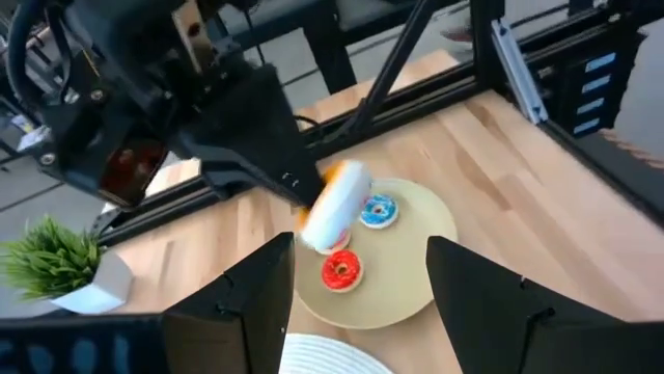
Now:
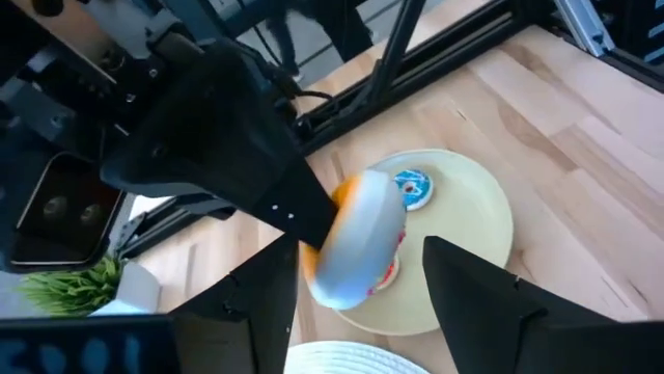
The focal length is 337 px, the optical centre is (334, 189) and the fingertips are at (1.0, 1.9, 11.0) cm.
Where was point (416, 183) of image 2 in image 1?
[384, 206]
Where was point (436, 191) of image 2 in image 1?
[400, 215]
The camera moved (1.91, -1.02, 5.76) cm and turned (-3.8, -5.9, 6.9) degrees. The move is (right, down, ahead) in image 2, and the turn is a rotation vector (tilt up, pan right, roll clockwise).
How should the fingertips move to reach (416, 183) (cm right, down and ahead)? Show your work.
Match in image 1: (384, 206)
Lens distortion: small
With the camera's turn undone = (384, 206) rotated by (3.8, 5.9, -6.9) degrees = (420, 175)
Parallax in y = 175 − 183 = -8 px, too small to triangulate
Estimated depth ≈ 36.2 cm
Right of the camera = (x − centre x) × depth ÷ focal length = (416 − 334) × 36.2 ÷ 337 = 8.8 cm
Down from the camera = (y − centre y) × depth ÷ focal length = (183 − 189) × 36.2 ÷ 337 = -0.6 cm
From the fingertips = (right, down, depth) − fingertips = (8.8, -0.6, 36.2) − (1.0, 1.9, 11.0) = (7.8, -2.5, 25.2) cm
Would closing now pinch that exact spot? no
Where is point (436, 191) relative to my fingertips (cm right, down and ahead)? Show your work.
Match in image 1: (400, 215)
Lens distortion: small
With the camera's turn undone = (400, 215) rotated by (3.8, 5.9, -6.9) degrees = (438, 183)
Parallax in y = 183 − 191 = -8 px, too small to triangulate
Estimated depth ≈ 35.7 cm
Right of the camera = (x − centre x) × depth ÷ focal length = (436 − 334) × 35.7 ÷ 337 = 10.8 cm
Down from the camera = (y − centre y) × depth ÷ focal length = (191 − 189) × 35.7 ÷ 337 = 0.2 cm
From the fingertips = (right, down, depth) − fingertips = (10.8, 0.2, 35.7) − (1.0, 1.9, 11.0) = (9.8, -1.7, 24.7) cm
Would closing now pinch that exact spot? no
